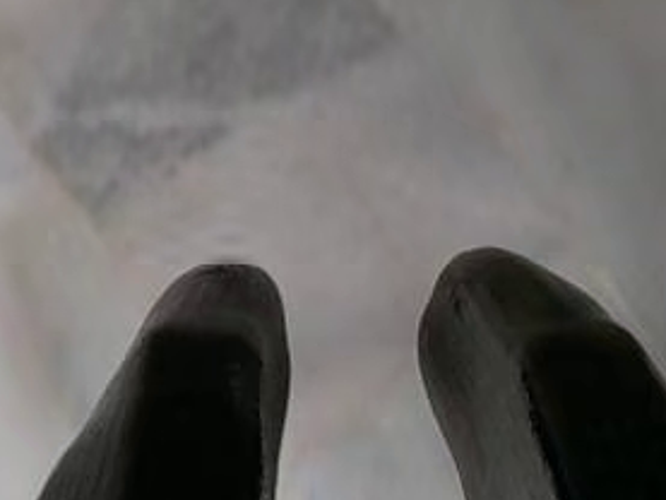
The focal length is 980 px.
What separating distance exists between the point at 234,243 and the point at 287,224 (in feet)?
0.129

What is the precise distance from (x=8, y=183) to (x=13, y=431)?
178 mm

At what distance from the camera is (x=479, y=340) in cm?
8.3

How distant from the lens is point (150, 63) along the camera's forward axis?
27.19 inches

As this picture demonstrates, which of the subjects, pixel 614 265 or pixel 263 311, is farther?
pixel 614 265

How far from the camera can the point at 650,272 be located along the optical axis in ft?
2.176

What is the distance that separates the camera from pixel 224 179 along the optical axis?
68.5 cm

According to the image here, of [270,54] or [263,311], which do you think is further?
[270,54]

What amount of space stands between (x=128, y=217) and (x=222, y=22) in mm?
153

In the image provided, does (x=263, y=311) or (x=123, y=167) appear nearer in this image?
(x=263, y=311)

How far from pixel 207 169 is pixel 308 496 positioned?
236 mm

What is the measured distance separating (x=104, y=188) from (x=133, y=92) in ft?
0.235

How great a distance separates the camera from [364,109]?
2.227 ft

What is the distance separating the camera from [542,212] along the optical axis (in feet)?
2.195

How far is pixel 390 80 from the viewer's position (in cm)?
67.8

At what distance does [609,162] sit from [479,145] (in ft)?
0.285

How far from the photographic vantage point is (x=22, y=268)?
697 millimetres

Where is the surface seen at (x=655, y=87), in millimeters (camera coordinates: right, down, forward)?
(215, -109, 665)

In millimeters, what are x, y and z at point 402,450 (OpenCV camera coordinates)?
(46, 135, 672)

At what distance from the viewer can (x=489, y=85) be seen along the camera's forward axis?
26.49 inches

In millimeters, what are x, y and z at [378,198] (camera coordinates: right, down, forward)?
(31, -36, 678)
